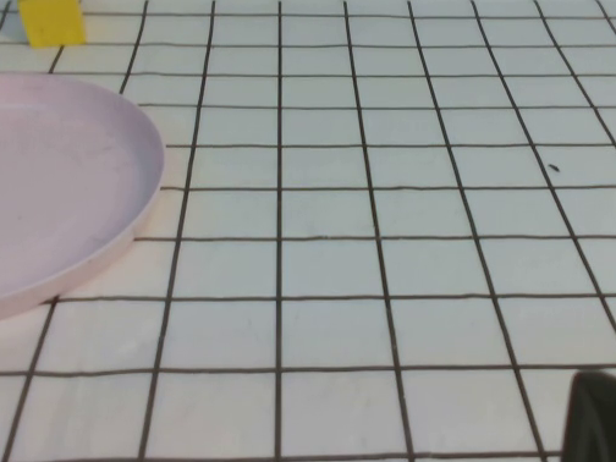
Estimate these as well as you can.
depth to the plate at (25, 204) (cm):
40.8
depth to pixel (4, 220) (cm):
39.8
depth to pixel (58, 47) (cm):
53.8
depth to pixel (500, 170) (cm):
44.8
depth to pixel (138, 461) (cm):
30.7
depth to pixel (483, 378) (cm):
33.8
